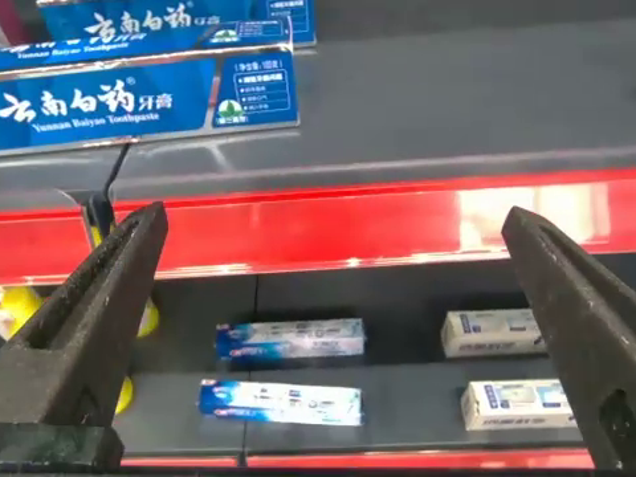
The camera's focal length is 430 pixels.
Check whether the point at (111, 73) lies at a greater depth than the point at (333, 100).
[A] No
[B] Yes
Answer: [A]
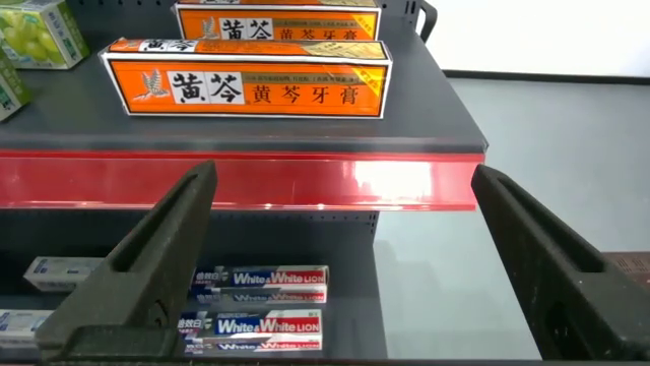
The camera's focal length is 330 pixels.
Check whether the point at (375, 304) lies at a greater depth than the point at (491, 118).
[A] Yes
[B] No
Answer: [B]
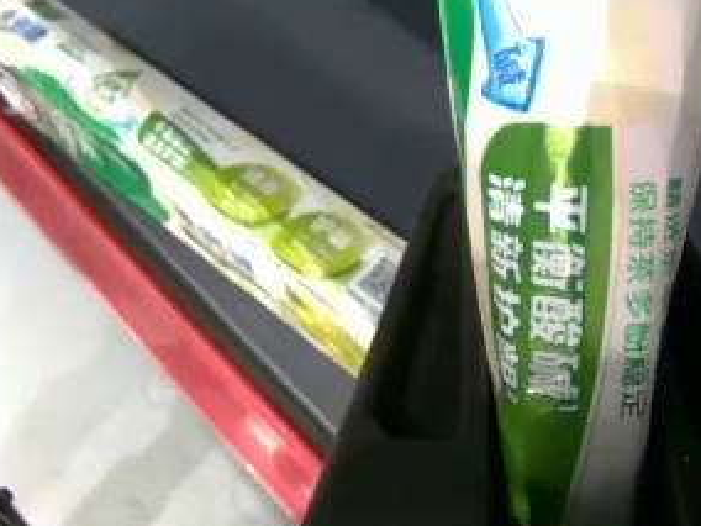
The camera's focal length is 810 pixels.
Check whether the point at (176, 67) lies at a greater depth than the point at (336, 277).
[A] Yes
[B] No
Answer: [A]
